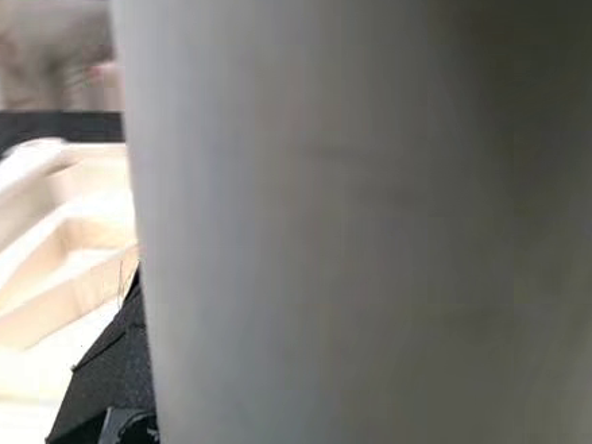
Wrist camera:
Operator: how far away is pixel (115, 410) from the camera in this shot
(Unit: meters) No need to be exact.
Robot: The camera is separated from pixel (115, 410) by 0.07 m.
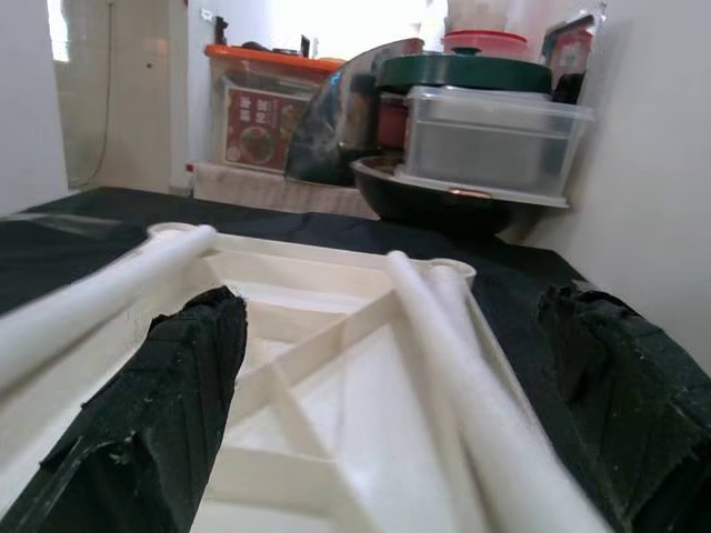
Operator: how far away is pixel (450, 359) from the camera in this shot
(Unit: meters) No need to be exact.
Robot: The camera is separated from pixel (450, 359) by 0.29 m.
